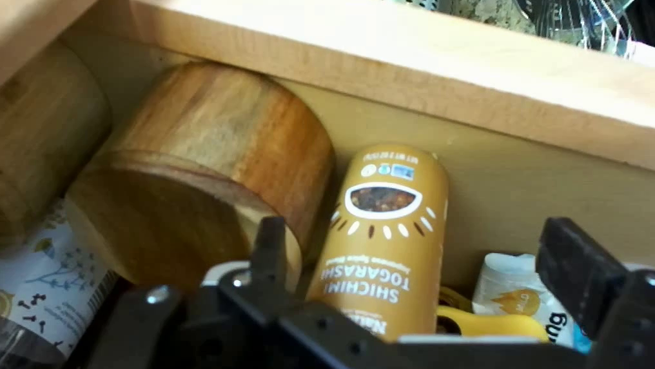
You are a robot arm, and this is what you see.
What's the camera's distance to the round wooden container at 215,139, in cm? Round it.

16

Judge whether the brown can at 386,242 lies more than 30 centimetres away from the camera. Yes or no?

no

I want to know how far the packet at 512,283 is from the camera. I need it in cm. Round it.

24

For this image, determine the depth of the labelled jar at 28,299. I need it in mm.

216

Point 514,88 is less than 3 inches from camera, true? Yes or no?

no

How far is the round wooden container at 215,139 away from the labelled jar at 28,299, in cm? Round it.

13

